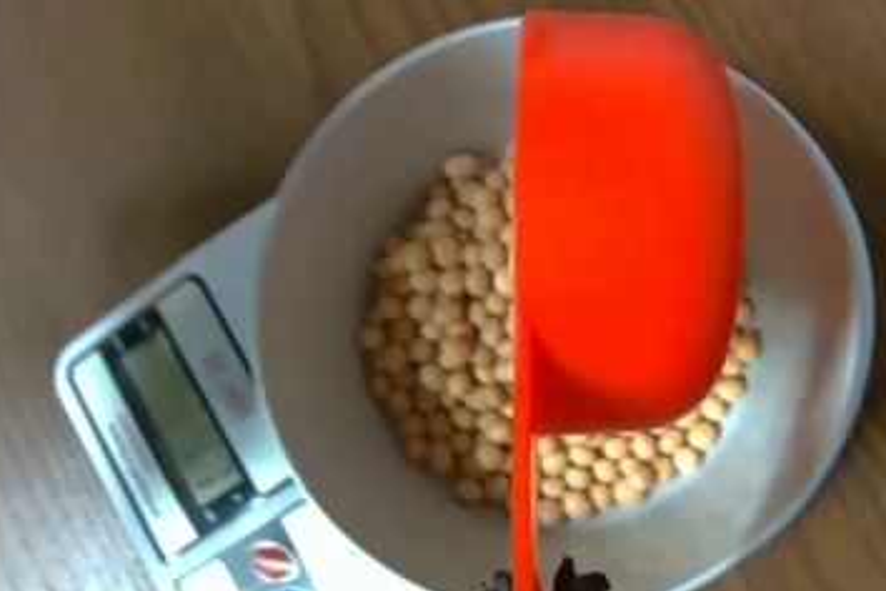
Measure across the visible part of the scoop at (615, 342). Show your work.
Actual span: about 2.6 cm
Edges: (518, 342), (728, 344)
Apparent span = sqrt((728 - 518)^2 + (344 - 342)^2) = 210 px
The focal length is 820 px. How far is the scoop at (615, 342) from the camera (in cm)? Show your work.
Depth = focal length * actual span / apparent span = 820 * 2.6 / 210 = 10.2 cm
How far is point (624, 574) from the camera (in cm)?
16.5
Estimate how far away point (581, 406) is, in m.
0.097
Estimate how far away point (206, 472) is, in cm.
23.4
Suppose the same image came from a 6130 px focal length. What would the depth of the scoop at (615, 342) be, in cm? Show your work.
Depth = focal length * actual span / apparent span = 6130 * 2.6 / 210 = 75.9 cm
